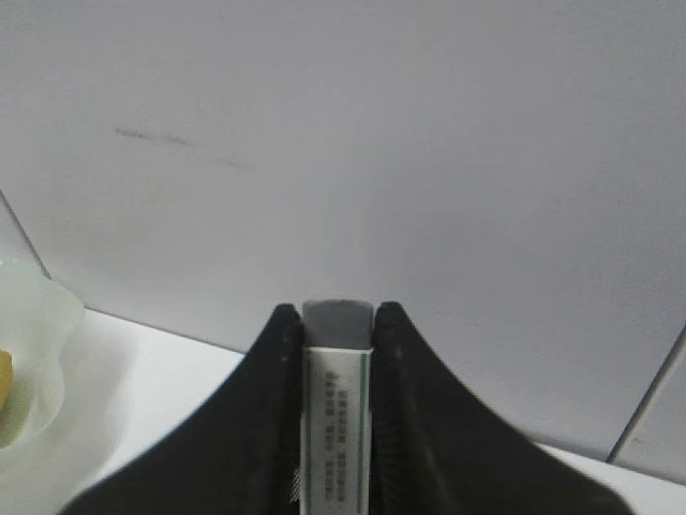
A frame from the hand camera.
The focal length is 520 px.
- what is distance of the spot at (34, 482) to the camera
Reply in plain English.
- The camera is separated from the spot at (34, 482) by 29.1cm.
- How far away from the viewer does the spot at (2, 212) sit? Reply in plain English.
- In this image, the depth of the spot at (2, 212) is roughly 36.4cm.
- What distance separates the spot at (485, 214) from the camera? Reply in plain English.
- The photo places the spot at (485, 214) at a depth of 22.5cm.
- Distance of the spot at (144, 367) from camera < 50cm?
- yes
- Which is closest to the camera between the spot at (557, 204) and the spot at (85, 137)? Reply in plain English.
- The nearer to the camera, of the spot at (557, 204) and the spot at (85, 137), is the spot at (557, 204).
